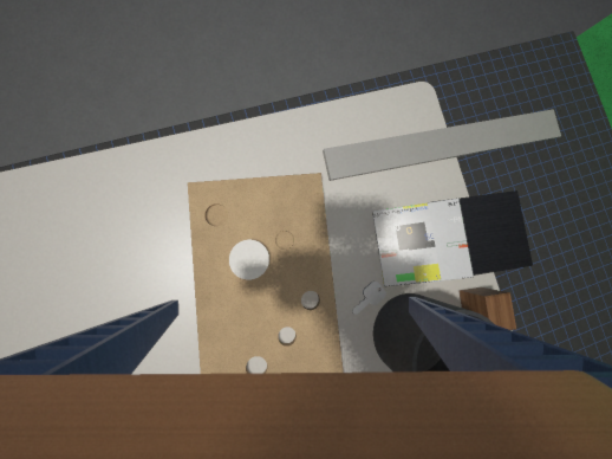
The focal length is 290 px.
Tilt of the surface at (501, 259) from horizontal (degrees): 0 degrees
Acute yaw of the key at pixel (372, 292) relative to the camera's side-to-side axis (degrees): 40 degrees
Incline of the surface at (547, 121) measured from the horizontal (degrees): 0 degrees
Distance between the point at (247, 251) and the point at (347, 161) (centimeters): 13 centimetres
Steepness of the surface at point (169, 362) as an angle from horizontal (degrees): 0 degrees
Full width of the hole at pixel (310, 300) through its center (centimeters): 2 centimetres
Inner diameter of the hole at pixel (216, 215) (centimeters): 2 centimetres
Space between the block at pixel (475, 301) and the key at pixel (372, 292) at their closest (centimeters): 8 centimetres
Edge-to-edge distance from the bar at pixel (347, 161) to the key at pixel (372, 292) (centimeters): 11 centimetres
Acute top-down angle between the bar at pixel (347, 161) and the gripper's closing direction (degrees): 11 degrees
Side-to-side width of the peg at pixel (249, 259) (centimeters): 4 centimetres
